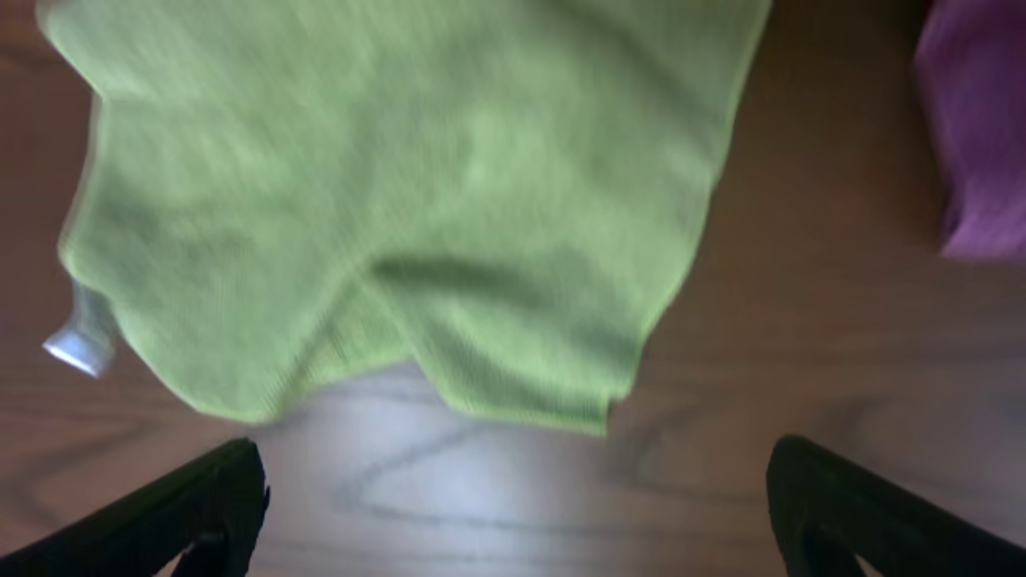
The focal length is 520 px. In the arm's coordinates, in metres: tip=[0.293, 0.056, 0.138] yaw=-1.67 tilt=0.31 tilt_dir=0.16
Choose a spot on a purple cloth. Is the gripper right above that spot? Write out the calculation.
Purple cloth: at (970, 58)
Where the gripper would land: (536, 319)
Gap right in the image: about 0.166 m
Gap up in the image: about 0.108 m
Image right, in the arm's axes = (cos(yaw), sin(yaw)) = (cos(-1.67), sin(-1.67)) = (-0.099, -0.995)
Image up, in the arm's axes = (-sin(yaw), cos(yaw)) = (0.995, -0.099)
Move = gap right * image right + gap up * image up = 0.166 * (-0.099, -0.995) + 0.108 * (0.995, -0.099) = (0.091, -0.176) m
Goal = tip + move = (0.293, 0.056) + (0.091, -0.176) = (0.384, -0.120) m
Length of the move = sqrt(0.091^2 + (-0.176)^2) = 0.198 m
Lined up (within 0.02 m)? 0.198 >= 0.02, so no
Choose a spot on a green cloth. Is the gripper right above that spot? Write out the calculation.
Green cloth: at (401, 181)
Where the gripper would land: (536, 319)
Gap right in the image: about -0.062 m
Gap up in the image: about 0.063 m
Image right, in the arm's axes = (cos(yaw), sin(yaw)) = (cos(-1.67), sin(-1.67)) = (-0.099, -0.995)
Image up, in the arm's axes = (-sin(yaw), cos(yaw)) = (0.995, -0.099)
Move = gap right * image right + gap up * image up = -0.062 * (-0.099, -0.995) + 0.063 * (0.995, -0.099) = (0.069, 0.055) m
Goal = tip + move = (0.293, 0.056) + (0.069, 0.055) = (0.362, 0.111) m
Length of the move = sqrt(0.069^2 + 0.055^2) = 0.088 m
Lined up (within 0.02 m)? 0.088 >= 0.02, so no
